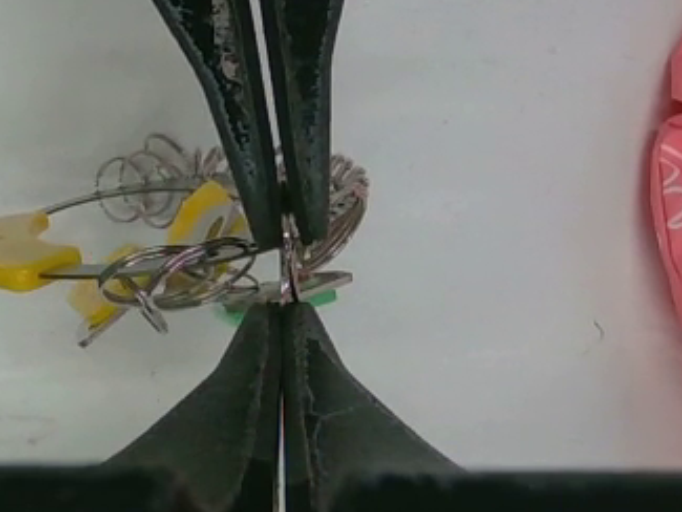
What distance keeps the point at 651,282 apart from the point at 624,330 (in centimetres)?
2.6

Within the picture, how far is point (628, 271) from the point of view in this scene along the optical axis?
1.233 ft

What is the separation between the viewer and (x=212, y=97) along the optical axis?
0.118m

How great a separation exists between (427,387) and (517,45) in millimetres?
146

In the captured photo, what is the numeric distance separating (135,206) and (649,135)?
23.5 centimetres

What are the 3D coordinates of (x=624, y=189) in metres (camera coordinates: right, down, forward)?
(0.126, -0.030, 0.372)

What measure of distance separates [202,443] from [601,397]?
1.050 feet

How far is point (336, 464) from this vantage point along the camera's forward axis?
7.9 cm

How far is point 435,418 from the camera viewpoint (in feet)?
1.102

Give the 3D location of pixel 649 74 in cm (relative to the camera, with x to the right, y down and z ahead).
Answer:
(13.9, -8.2, 37.5)

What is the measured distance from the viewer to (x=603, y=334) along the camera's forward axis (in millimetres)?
372

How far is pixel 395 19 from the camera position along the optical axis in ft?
1.041

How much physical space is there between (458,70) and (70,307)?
0.579 feet

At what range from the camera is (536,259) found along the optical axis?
13.91 inches

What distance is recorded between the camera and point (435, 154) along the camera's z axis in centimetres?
32.8

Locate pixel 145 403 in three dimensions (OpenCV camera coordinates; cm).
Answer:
(-6.8, 5.1, 28.4)

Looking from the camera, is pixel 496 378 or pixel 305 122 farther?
pixel 496 378

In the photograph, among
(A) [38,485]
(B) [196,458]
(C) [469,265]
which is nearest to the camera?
(A) [38,485]

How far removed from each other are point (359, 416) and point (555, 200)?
0.280 metres

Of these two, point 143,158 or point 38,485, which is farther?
point 143,158

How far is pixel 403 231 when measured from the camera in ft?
1.064

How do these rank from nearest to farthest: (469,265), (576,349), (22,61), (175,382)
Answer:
(22,61), (175,382), (469,265), (576,349)

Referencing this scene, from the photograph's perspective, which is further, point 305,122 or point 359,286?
point 359,286
